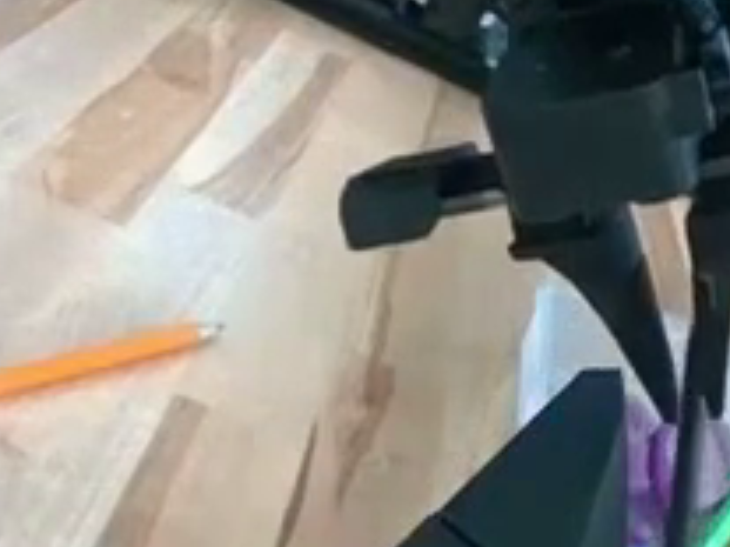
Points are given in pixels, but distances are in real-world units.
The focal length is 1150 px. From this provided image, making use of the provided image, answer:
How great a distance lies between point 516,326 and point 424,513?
0.501ft

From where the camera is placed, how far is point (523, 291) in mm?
540

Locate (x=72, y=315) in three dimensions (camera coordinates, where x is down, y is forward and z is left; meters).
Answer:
(0.013, 0.393, 0.090)

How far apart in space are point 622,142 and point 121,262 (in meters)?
0.219

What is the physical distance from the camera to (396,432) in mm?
405

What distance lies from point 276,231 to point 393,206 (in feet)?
0.512

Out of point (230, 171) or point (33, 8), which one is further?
point (33, 8)

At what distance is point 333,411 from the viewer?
0.402 m

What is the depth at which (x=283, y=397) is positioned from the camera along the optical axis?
15.63 inches

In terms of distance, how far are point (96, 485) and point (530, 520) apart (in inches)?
10.83

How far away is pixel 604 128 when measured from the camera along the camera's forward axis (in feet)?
0.873

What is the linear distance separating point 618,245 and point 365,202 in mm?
76

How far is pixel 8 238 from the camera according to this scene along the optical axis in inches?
16.41

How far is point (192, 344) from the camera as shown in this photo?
1.326ft

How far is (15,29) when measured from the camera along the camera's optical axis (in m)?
0.562

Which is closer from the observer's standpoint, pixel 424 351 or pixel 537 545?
pixel 537 545

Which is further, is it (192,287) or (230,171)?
(230,171)

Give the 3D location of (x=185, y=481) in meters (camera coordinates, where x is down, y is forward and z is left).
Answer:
(0.059, 0.347, 0.049)

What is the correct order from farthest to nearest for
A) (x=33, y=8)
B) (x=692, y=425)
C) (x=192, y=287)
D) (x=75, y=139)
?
(x=33, y=8) > (x=75, y=139) > (x=192, y=287) > (x=692, y=425)

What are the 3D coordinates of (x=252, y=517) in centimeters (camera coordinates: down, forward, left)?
(6.9, 34.3, 3.0)

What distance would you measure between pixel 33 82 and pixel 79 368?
198 mm

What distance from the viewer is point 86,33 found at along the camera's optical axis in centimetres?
58.8

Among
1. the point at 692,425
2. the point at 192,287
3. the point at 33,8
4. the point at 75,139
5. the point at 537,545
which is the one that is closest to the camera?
the point at 537,545
